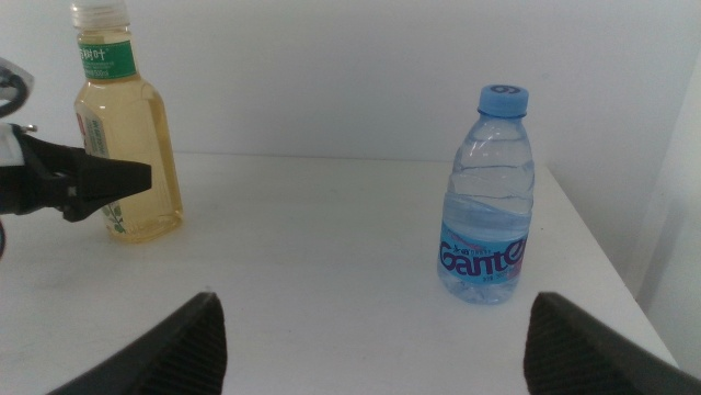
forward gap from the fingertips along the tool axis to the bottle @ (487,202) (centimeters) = 23.0
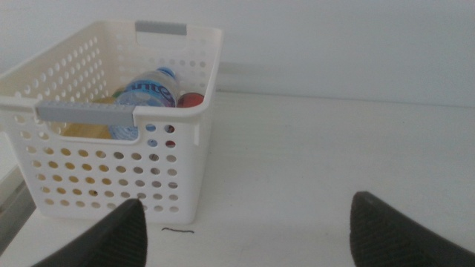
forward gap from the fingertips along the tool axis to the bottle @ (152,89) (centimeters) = 27.6
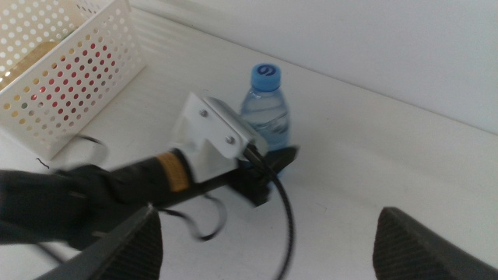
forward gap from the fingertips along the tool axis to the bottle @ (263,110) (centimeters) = 24.8
